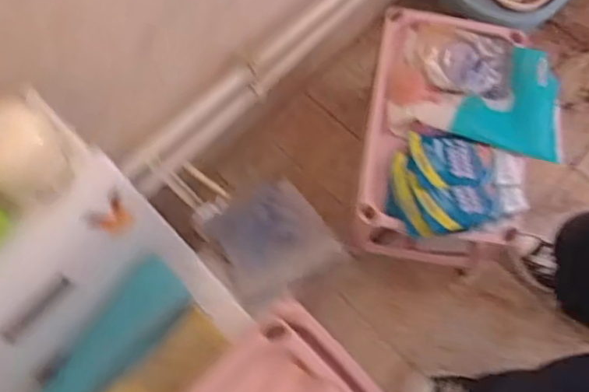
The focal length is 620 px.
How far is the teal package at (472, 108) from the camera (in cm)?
121.6
